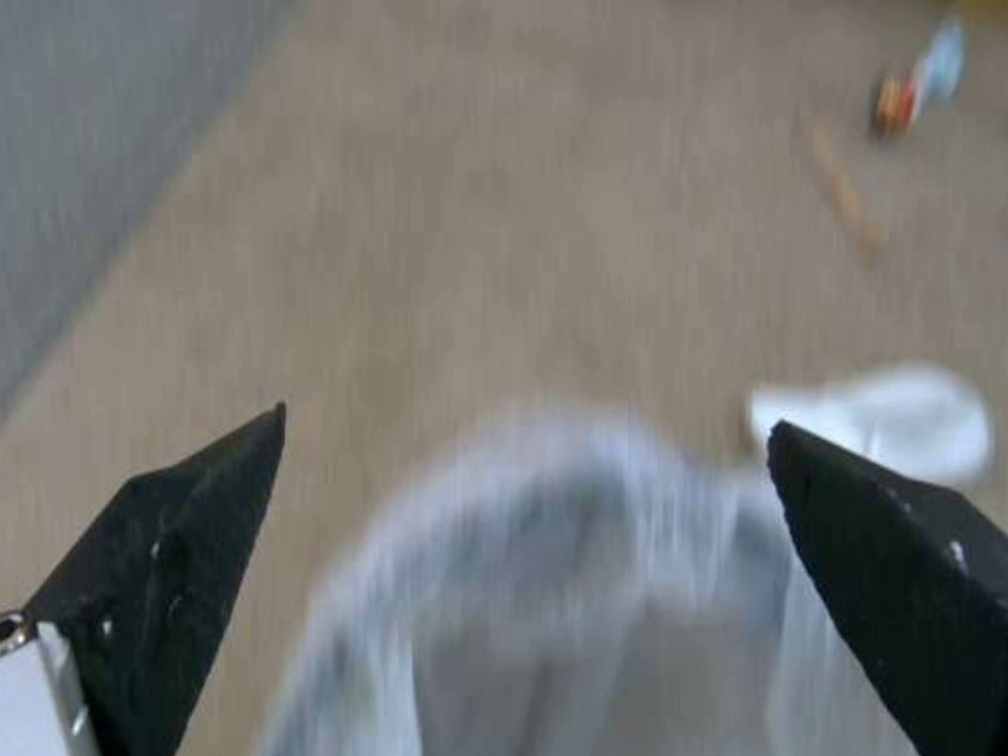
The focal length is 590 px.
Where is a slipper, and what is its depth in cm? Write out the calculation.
Position in the image: (913, 419)
Endpoints: (752, 394), (992, 433)
Span in pixels = √((992 - 752)² + (433 - 394)²) = 243 px
Physical span ≈ 23.1 cm
Depth = focal length × physical span / span in pixels = 590 × 23.1 / 243 = 56.1 cm
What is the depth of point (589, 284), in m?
0.654
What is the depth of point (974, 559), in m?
0.081
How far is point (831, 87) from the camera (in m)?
0.941
